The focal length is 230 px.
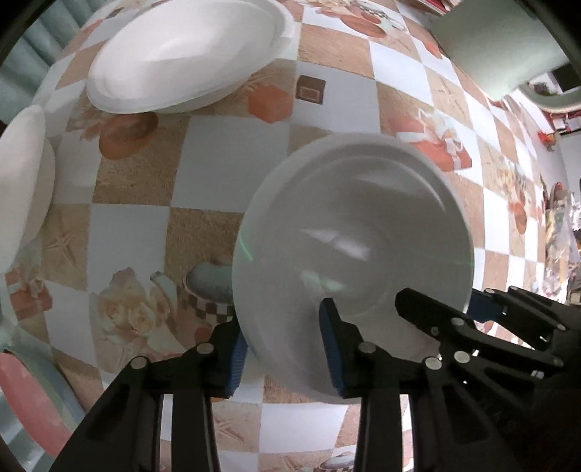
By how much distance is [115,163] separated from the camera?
0.414 feet

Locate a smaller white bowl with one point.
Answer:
(22,184)

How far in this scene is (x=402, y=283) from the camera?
13.4 centimetres

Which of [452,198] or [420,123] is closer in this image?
[452,198]

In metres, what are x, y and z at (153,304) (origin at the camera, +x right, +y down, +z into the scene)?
(-0.092, 0.045, 0.129)

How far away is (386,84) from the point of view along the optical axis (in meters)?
0.169

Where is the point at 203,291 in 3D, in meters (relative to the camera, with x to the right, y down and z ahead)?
(-0.055, 0.035, 0.135)

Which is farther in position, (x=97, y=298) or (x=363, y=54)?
(x=363, y=54)

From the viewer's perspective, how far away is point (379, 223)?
0.443 feet

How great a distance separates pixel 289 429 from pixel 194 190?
197mm

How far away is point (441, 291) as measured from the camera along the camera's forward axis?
117 mm

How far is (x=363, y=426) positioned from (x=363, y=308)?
98 mm

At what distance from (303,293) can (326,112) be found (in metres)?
0.132

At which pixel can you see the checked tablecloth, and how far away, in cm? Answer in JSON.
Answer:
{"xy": [226, 159], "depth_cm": 14.1}

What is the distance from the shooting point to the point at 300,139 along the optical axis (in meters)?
0.151

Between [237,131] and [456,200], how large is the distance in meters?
0.148

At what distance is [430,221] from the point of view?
0.398 feet

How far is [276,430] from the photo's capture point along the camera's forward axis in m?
0.137
